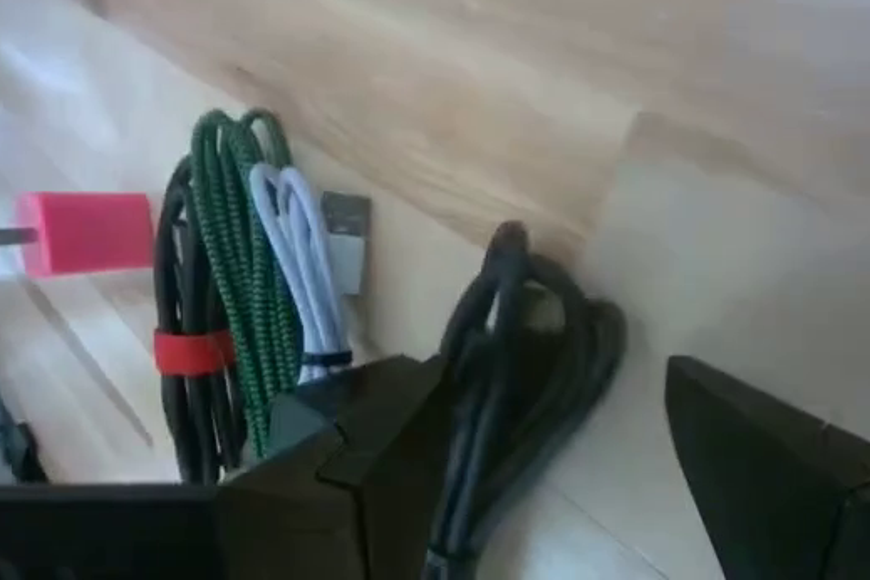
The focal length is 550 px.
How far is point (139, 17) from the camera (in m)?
0.22
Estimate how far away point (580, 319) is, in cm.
11.5
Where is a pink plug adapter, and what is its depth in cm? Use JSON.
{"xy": [84, 233], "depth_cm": 21.8}
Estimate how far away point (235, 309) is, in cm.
17.5
